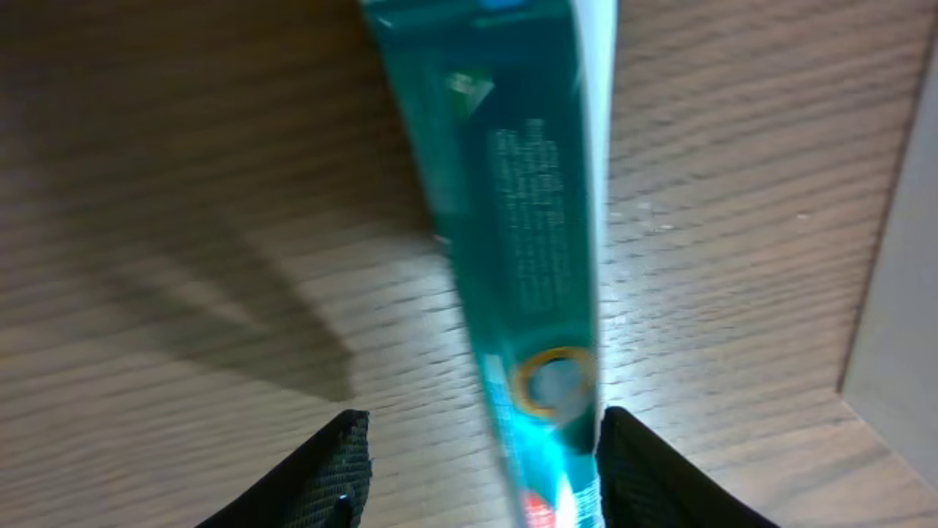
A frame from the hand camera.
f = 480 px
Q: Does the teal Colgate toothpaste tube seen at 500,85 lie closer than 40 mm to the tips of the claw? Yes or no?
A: no
